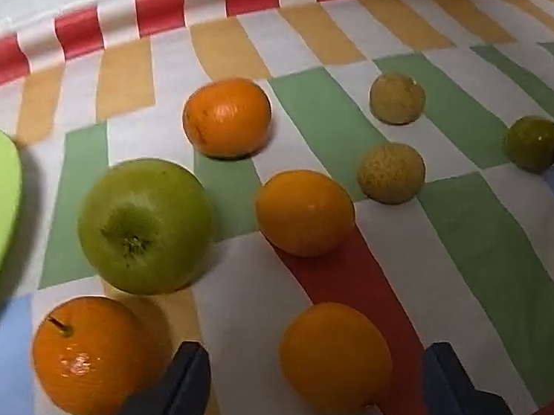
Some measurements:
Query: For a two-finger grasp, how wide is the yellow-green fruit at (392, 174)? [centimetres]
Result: Somewhere near 2.8 centimetres.
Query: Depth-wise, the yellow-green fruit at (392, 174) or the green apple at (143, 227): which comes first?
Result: The green apple, it seems.
